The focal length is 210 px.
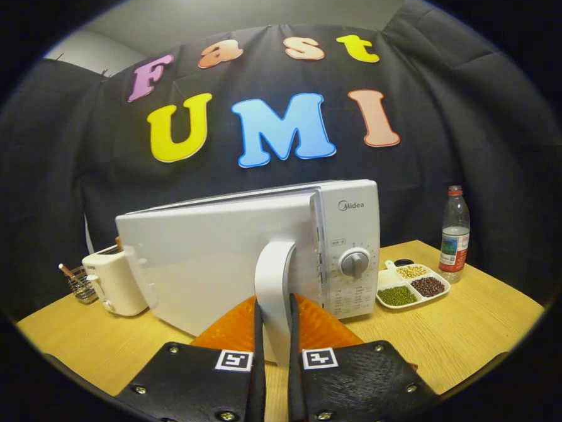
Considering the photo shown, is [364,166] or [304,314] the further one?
[364,166]

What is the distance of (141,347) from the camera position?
21.3 centimetres

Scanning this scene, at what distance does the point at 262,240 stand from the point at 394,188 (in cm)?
70.1

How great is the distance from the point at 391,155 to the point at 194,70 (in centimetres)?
97.0

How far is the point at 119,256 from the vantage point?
0.311 meters

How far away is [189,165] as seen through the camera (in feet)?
2.369

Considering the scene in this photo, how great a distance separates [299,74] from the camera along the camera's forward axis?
66.9 centimetres

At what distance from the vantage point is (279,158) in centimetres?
70.6

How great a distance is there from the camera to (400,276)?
35.6 cm

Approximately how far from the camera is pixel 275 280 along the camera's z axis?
11.1cm

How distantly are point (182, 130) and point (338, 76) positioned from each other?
0.693 meters

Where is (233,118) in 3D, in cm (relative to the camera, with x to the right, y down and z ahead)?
(-18.0, -40.4, 70.0)

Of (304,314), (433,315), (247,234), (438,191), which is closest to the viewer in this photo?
(304,314)

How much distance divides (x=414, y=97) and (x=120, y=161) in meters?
1.342

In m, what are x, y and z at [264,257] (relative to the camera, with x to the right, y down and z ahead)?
(-0.010, 0.032, 0.123)

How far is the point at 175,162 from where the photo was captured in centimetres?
72.2

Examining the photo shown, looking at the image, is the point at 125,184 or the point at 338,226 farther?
the point at 125,184

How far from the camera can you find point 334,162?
2.281 feet

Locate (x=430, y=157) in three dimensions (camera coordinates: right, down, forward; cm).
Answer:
(59.2, -24.5, 63.3)

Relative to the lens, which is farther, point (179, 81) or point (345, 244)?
point (179, 81)

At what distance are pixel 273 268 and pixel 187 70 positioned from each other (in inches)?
42.81

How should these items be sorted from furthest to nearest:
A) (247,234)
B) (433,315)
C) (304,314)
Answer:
(433,315) > (247,234) > (304,314)

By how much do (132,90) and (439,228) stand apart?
1645 mm
